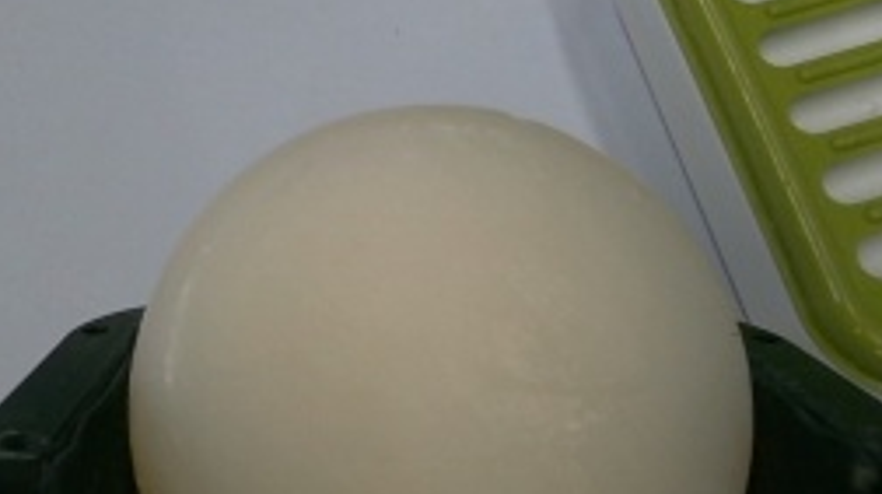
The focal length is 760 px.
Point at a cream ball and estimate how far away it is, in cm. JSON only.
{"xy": [442, 383], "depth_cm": 7.0}
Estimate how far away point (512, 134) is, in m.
0.076
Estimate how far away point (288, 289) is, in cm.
7.3
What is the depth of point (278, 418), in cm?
7.1
